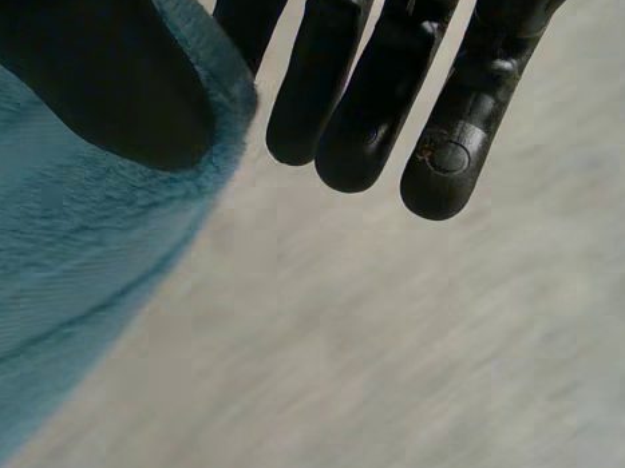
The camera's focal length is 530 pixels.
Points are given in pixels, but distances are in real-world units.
point-to-point distance the spot at pixel (388, 413)–the spot at pixel (477, 459) = 12 centimetres
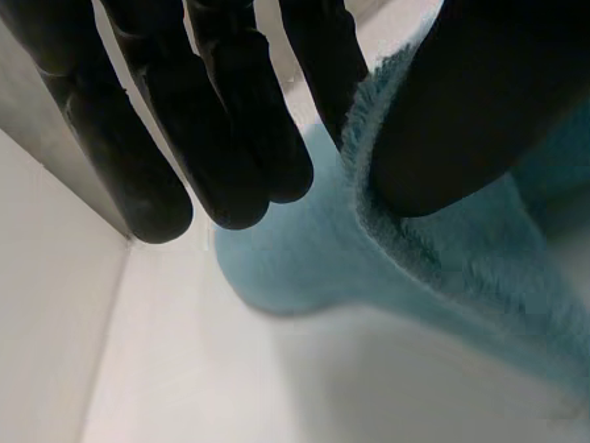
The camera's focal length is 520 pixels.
point-to-point distance the spot at pixel (129, 385)–the spot at pixel (75, 393) = 6 centimetres
